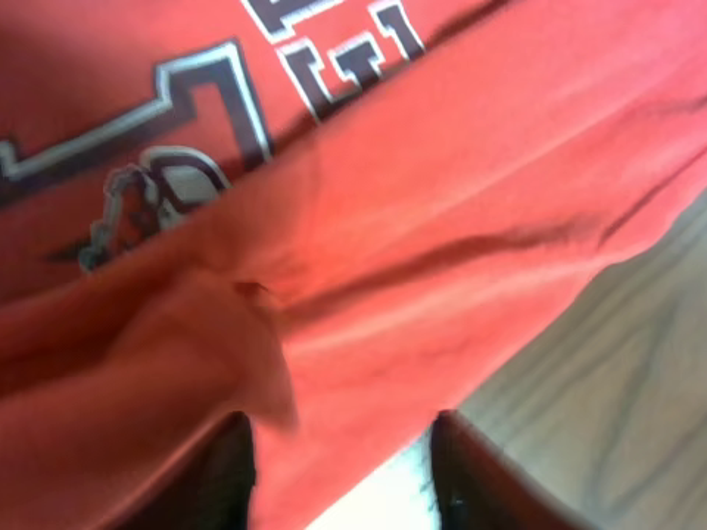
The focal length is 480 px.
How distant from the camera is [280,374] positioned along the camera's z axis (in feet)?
0.496

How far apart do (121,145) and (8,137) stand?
30 millimetres

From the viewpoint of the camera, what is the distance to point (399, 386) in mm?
174

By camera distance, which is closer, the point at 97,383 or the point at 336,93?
the point at 97,383

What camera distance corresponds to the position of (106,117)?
0.142 m

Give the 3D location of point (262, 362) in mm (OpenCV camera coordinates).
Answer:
(-28, 31, 149)

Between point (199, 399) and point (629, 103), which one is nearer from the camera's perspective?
point (199, 399)

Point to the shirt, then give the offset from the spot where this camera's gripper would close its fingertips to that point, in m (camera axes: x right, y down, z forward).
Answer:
(458, 175), offset (0.042, -0.067, 0.084)

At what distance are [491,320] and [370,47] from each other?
0.367 feet

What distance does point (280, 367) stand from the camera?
0.151 meters

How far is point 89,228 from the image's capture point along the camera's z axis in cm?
14.1

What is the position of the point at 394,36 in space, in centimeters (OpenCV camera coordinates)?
(1.5, -8.4, 17.5)

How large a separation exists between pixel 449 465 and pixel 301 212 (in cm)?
9.8

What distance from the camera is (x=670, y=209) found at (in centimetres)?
22.3

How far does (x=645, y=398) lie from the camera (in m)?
0.221

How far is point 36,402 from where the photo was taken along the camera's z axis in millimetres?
132

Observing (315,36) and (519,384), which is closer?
(315,36)

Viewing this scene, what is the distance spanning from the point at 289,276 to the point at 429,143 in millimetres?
70
